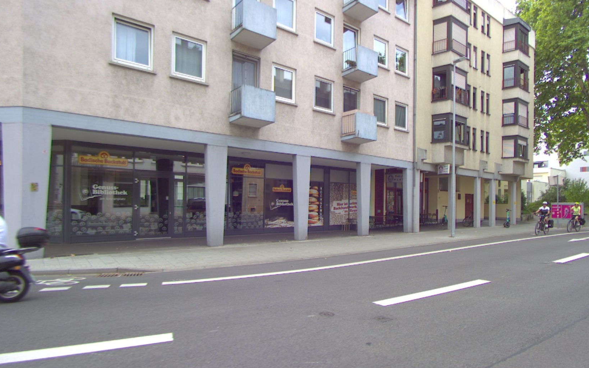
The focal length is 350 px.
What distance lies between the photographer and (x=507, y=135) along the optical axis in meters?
25.8

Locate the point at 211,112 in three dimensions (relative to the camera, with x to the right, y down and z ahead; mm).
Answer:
(-2848, -2348, 12196)

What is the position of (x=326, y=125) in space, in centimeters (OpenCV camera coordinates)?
(141, -244, 1544)

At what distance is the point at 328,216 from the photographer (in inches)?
770

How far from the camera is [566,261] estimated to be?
349 inches

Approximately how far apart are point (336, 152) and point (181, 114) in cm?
703

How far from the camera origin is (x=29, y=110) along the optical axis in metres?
9.20

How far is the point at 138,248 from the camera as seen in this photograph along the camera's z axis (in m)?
10.7

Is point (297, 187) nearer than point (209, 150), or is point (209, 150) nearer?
point (209, 150)

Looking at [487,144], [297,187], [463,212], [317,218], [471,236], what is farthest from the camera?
[463,212]

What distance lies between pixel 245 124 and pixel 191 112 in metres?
2.03

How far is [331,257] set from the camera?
1009 cm

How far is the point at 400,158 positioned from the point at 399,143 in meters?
0.78

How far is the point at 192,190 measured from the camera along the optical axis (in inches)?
894

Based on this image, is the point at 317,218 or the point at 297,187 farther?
the point at 317,218

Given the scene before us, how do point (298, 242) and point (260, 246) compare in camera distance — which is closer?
point (260, 246)

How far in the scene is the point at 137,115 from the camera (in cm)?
1075

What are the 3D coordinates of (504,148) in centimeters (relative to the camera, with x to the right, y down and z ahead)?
(1553, -253, 2583)

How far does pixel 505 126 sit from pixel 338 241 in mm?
19444

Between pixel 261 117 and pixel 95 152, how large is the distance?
5.99 m

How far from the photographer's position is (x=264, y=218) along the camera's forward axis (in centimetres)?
1694

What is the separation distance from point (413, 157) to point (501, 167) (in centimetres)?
1102

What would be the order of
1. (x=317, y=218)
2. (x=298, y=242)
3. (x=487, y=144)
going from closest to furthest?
(x=298, y=242) < (x=317, y=218) < (x=487, y=144)
